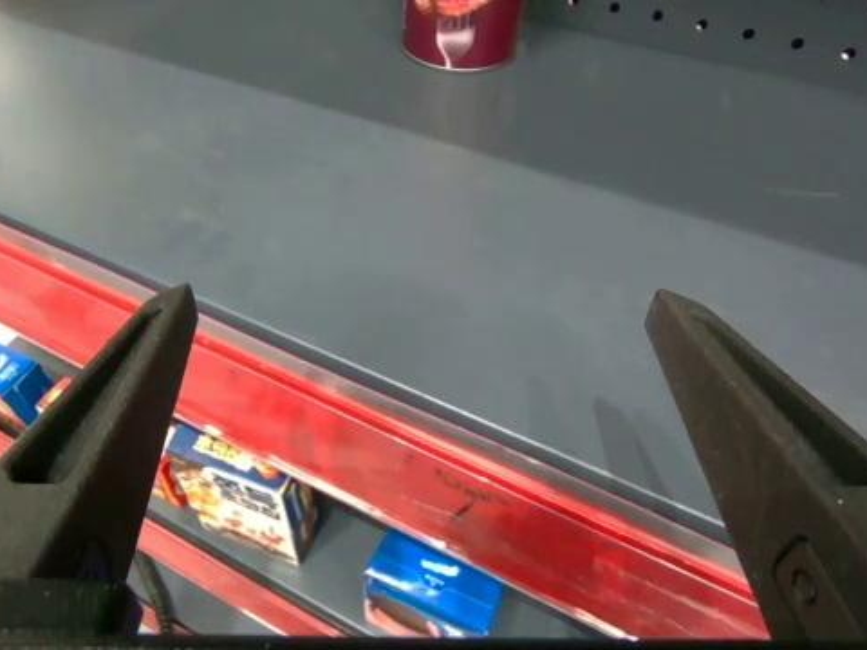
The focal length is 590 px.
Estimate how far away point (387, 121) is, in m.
0.276
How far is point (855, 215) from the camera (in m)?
0.244
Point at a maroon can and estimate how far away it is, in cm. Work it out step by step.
Position in the image: (463, 27)
Endpoints: (401, 36), (515, 36)
Span in pixels = 515 - 401 = 114 px
True span: about 6.0 cm
Distance = focal length * true span / span in pixels = 590 * 6.0 / 114 = 31.1 cm
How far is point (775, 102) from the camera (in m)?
0.295
